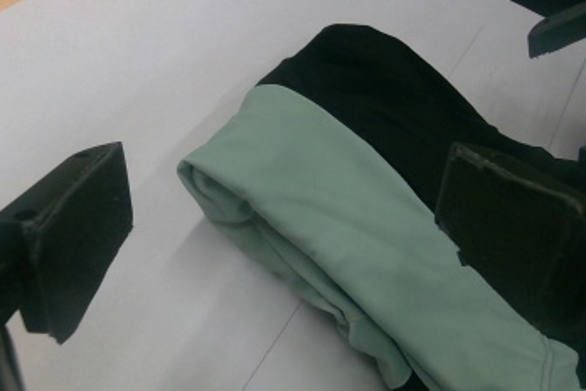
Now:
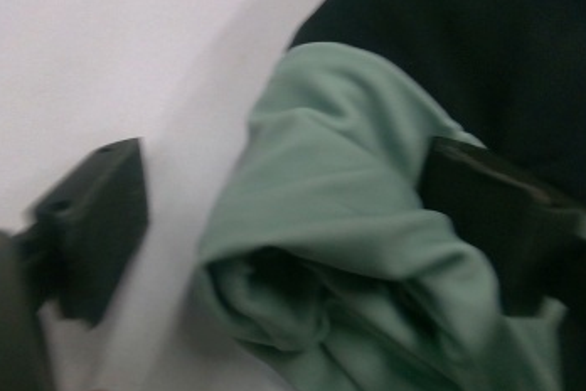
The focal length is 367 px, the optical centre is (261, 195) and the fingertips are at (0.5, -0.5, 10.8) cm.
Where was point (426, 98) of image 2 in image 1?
[337, 121]
